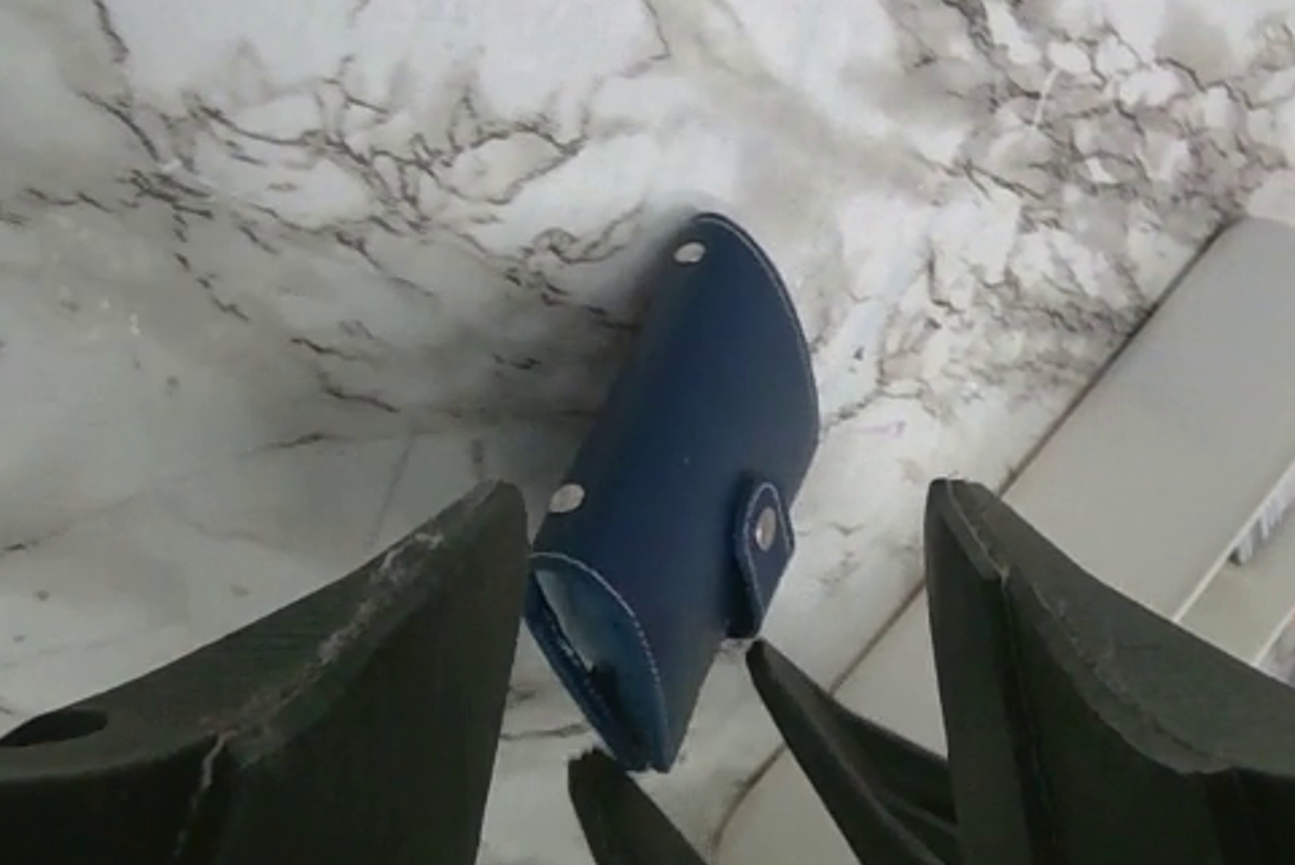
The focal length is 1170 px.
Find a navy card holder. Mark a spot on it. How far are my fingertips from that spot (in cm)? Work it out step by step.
Where the fingertips would meet: at (730, 501), depth ≈ 14.9 cm
Navy card holder: at (660, 553), depth ≈ 22.8 cm
Forward = object depth − fingertip depth = 22.8 − 14.9 = 7.9 cm
Right of the fingertips ≈ -1.7 cm
Down from the fingertips ≈ 2.0 cm
Total distance = √(forward² + right² + down²) = √(7.9² + (-1.7)² + 2.0²) = 8.3 cm
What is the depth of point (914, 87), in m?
0.309
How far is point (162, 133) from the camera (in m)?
0.195
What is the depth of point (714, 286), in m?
0.263
